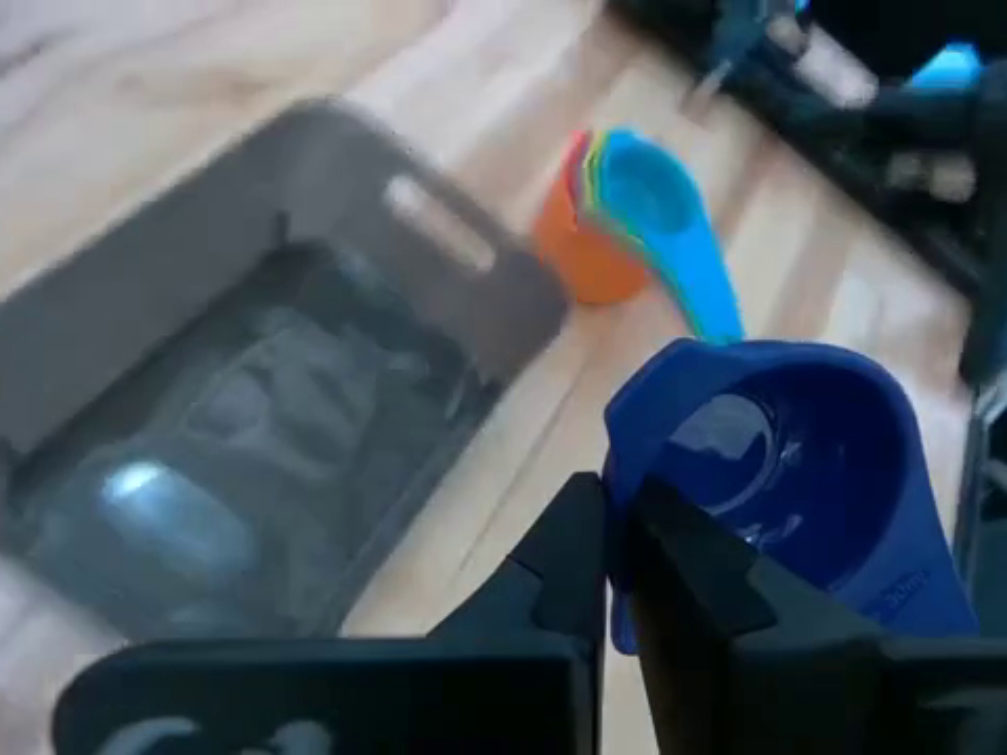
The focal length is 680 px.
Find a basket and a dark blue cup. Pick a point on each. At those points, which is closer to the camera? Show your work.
Basket: at (187, 464), depth ~ 27.3 cm
Dark blue cup: at (798, 489), depth ~ 12.4 cm
Compare the depths: 12.4 < 27.3
Answer: dark blue cup
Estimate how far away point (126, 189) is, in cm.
30.8
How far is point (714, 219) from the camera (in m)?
0.49
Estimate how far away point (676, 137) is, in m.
0.51
